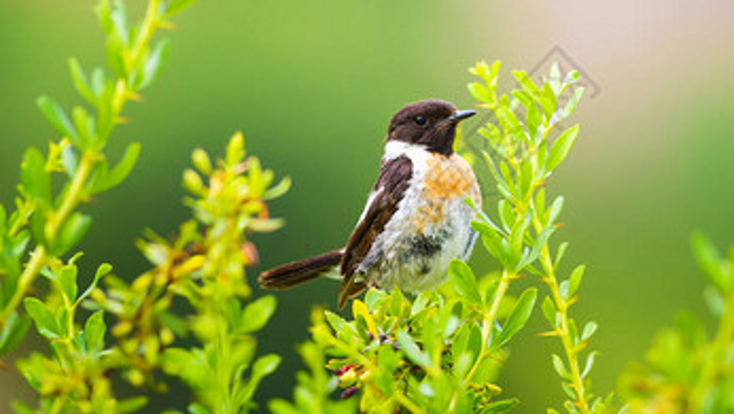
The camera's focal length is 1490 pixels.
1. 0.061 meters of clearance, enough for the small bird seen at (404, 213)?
yes
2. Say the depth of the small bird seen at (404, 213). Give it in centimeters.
60.7 centimeters
